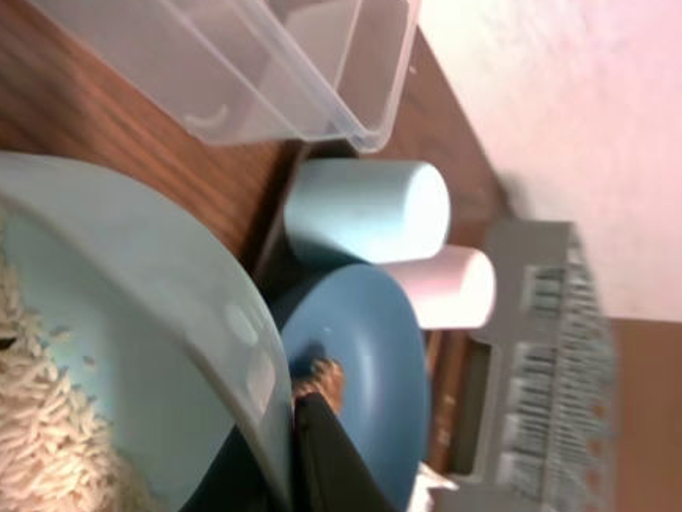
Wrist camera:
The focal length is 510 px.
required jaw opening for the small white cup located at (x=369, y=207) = 60 mm.
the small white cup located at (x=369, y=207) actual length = 103 mm.
